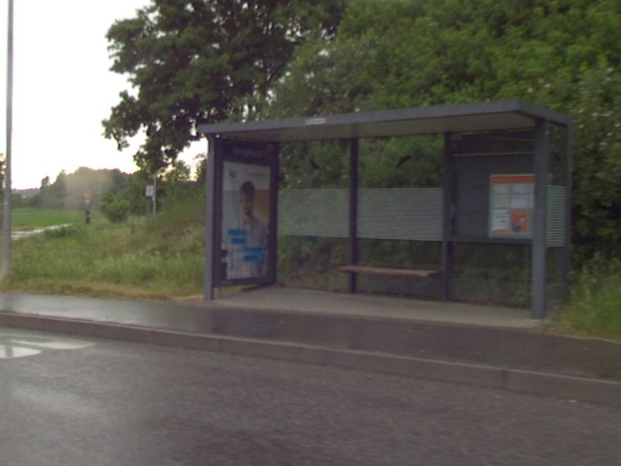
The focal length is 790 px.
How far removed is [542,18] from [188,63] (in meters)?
9.51

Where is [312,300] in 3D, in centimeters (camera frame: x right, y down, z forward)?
(0, 90, 1101)

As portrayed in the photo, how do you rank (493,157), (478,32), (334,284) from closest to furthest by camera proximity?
(493,157)
(334,284)
(478,32)

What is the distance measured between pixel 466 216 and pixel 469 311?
1.58m

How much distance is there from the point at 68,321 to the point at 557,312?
588 cm

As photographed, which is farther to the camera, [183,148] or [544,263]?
[183,148]

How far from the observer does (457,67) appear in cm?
1339

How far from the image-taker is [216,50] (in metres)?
19.9

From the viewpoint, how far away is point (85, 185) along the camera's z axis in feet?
209

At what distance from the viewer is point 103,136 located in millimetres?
20585

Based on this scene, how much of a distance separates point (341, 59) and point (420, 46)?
1421 millimetres

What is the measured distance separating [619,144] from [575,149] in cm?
50

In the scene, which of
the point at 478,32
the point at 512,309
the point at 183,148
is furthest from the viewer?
the point at 183,148

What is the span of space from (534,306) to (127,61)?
14.2m

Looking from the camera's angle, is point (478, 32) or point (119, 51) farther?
point (119, 51)

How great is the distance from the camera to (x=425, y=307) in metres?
10.3

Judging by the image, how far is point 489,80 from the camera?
1301cm

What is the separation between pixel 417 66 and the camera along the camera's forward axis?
13.8 meters

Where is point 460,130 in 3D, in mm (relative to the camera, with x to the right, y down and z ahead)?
(1952, -1331, 10875)

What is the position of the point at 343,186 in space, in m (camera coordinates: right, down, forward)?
(0.54, -0.79, 14.00)

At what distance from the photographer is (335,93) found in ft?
47.4

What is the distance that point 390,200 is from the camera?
11.8 m

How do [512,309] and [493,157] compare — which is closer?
[512,309]
